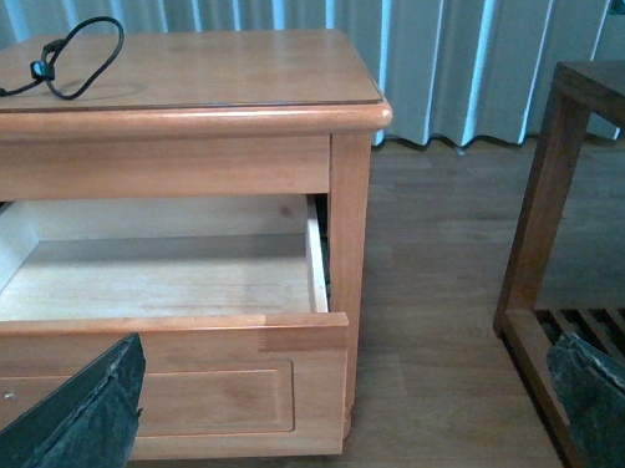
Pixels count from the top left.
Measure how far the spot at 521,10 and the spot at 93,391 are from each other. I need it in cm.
roughly 159 centimeters
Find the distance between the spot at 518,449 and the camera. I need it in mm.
roughly 695 millimeters
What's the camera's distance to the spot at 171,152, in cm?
roughly 45 centimeters
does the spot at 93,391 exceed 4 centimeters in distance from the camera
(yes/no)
yes
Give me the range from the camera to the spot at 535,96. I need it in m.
roughly 1.54 meters
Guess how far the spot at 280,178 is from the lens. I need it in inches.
roughly 18 inches
